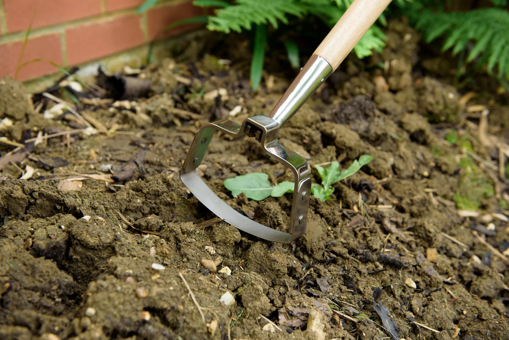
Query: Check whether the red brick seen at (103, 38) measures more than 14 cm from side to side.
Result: No
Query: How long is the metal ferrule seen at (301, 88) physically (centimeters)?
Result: 10.3 cm
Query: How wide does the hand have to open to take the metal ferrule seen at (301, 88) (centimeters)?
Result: 3.0 cm
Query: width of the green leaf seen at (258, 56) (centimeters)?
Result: 2.4 cm
